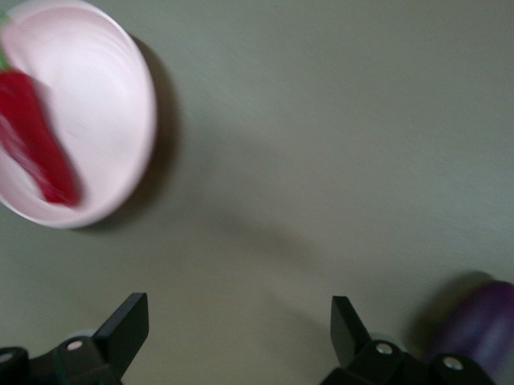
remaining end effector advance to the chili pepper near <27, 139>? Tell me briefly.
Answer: Roughly 0.115 m ahead of the tips.
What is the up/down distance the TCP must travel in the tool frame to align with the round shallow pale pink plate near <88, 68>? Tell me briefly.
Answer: Nudge it 0.169 m up.
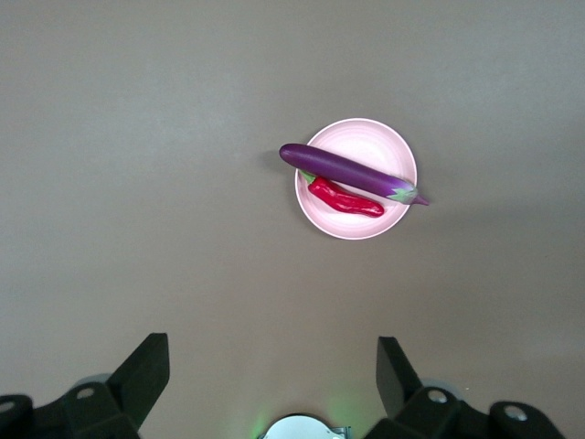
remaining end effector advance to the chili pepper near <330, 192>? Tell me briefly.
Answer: Roughly 0.409 m ahead of the tips.
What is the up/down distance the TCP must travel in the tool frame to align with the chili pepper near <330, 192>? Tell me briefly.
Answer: Nudge it 0.076 m up.
